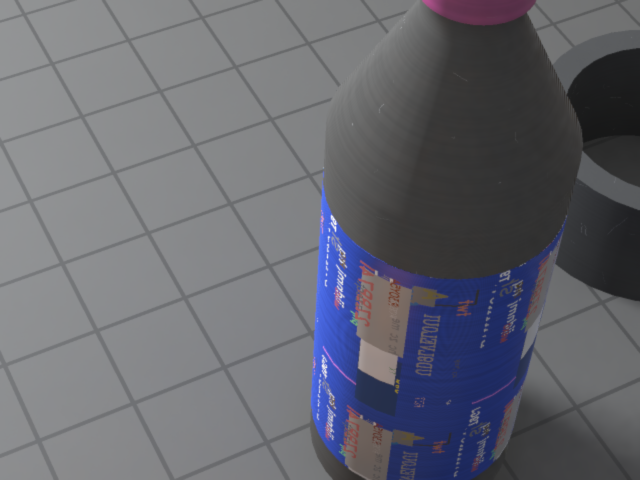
In this image, is point (x=511, y=354) over 10 inches away from the camera?
A: Yes
B: No
-> A
In this image, is point (x=633, y=74) over 30 inches away from the camera?
A: No
B: Yes
-> A
In this image, is point (x=28, y=226) over 40 inches away from the camera?
A: Yes
B: No
-> B
In this image, is point (x=506, y=25) over 10 inches away from the camera?
A: Yes
B: No
-> A
